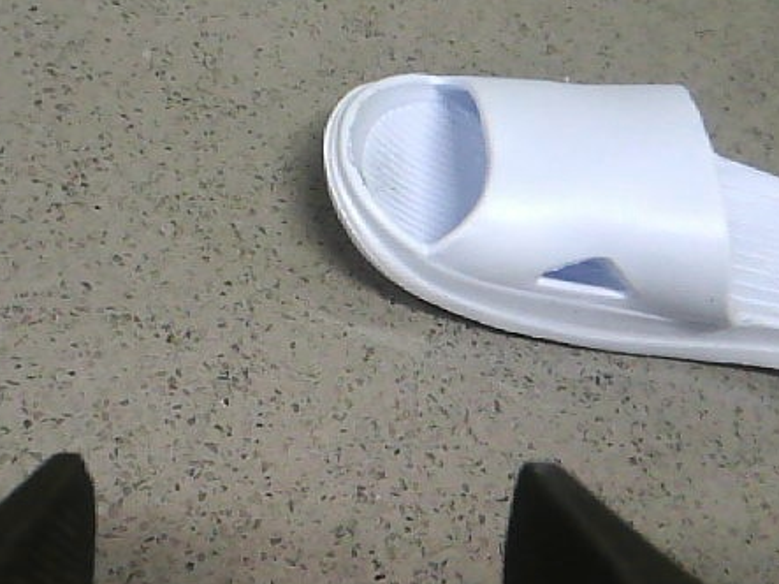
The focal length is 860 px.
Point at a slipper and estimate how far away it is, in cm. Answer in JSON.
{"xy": [565, 211], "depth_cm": 26.6}
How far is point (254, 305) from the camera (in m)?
0.268
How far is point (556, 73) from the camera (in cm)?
38.4
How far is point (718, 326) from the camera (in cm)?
29.0
